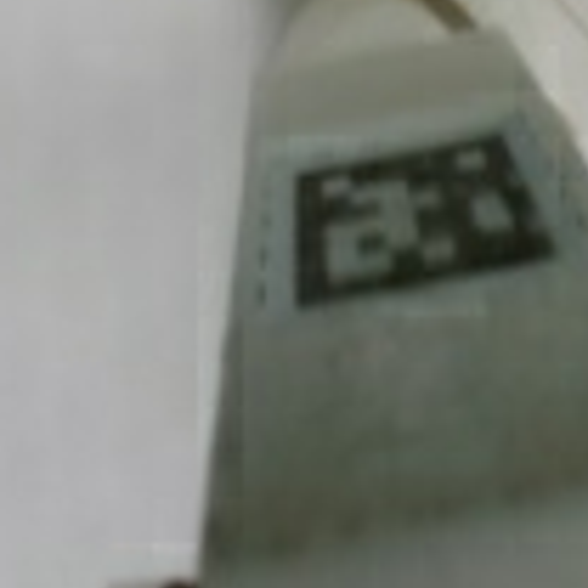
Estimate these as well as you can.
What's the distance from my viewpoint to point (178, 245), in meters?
It's about 0.143 meters away.
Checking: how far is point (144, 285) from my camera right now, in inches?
That's 5.7 inches.
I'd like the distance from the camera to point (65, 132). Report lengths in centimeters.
It's 13.9 centimeters away.
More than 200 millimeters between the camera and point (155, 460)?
No
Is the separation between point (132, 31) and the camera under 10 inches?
Yes
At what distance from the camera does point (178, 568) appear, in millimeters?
152 millimeters, roughly.
